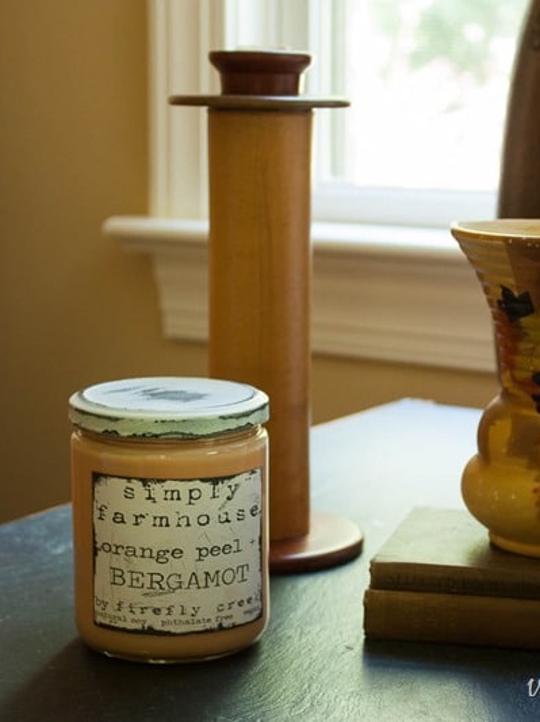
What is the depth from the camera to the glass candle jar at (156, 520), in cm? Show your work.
Edges: (169, 377), (169, 663)
Actual size across the view ≈ 11.5 cm
Size in the image = 663 - 377 = 286 px
Focal length ≈ 1370 px
Distance from the camera = focal length · actual size / size in the image = 1370 · 11.5 / 286 = 55.1 cm
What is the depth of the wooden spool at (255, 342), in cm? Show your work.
Edges: (252, 48), (327, 568)
Actual size across the view ≈ 26.1 cm
Size in the image = √((327 - 252)² + (568 - 48)²) = 525 px
Distance from the camera = focal length · actual size / size in the image = 1370 · 26.1 / 525 = 68.1 cm
